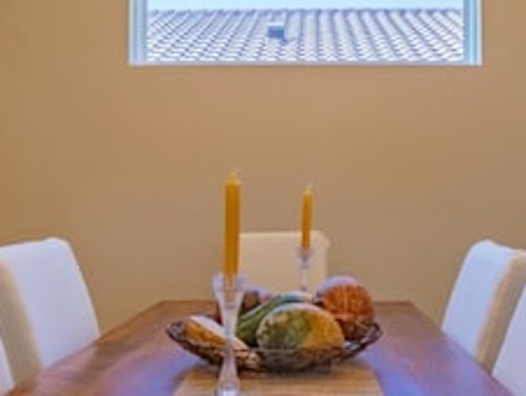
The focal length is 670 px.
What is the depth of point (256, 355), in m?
1.22
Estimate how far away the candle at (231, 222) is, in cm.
97.4
